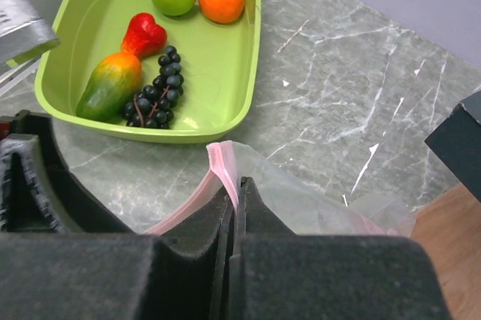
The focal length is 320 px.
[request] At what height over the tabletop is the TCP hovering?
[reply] I'd estimate 0.292 m.
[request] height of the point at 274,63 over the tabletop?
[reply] Its height is 0.000 m.
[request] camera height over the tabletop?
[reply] The camera is at 0.434 m.
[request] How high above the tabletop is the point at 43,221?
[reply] It's 0.290 m up.
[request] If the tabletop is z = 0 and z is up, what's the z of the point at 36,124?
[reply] It's 0.249 m up.
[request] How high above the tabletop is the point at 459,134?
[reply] It's 0.273 m up.
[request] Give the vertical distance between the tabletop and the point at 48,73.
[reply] It's 0.075 m up.
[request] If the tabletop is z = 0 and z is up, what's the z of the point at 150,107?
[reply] Its height is 0.035 m.
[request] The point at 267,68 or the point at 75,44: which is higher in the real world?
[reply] It's the point at 75,44.
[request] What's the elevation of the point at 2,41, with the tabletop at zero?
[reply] Its height is 0.325 m.
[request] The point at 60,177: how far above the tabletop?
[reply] It's 0.225 m up.
